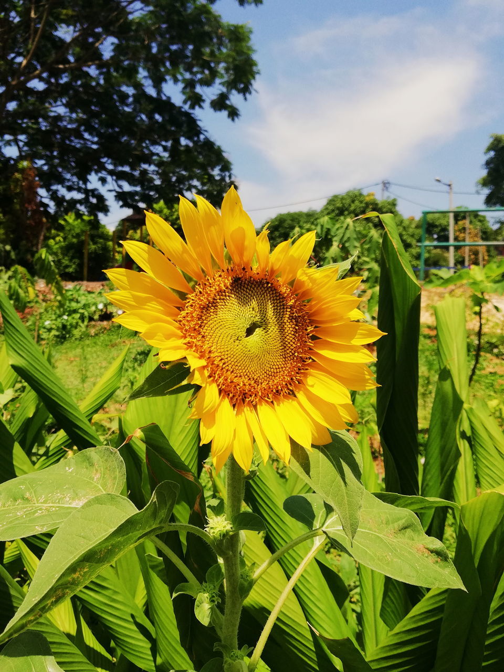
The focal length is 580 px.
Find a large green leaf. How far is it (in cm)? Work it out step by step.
Pixel: (398, 364)
Edge pixels: (392, 216), (402, 492)
Span in the image = sqrt((402 - 392)**2 + (492 - 216)**2) = 276 px
True span ~ 23.8 cm
Depth = focal length * true span / span in the image = 580 * 23.8 / 276 = 50.0 cm
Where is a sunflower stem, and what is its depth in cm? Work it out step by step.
Pixel: (232, 554)
Edge pixels: (232, 455), (232, 648)
Span in the image = 648 - 455 = 193 px
True span ~ 13.3 cm
Depth = focal length * true span / span in the image = 580 * 13.3 / 193 = 40.0 cm
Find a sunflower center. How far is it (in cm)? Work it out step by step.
Pixel: (247, 334)
Edge pixels: (203, 280), (293, 386)
Span in the image = sqrt((293 - 203)**2 + (386 - 280)**2) = 139 px
True span ~ 9.7 cm
Depth = focal length * true span / span in the image = 580 * 9.7 / 139 = 40.5 cm
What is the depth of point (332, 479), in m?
0.35
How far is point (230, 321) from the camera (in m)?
0.40
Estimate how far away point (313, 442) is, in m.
0.38
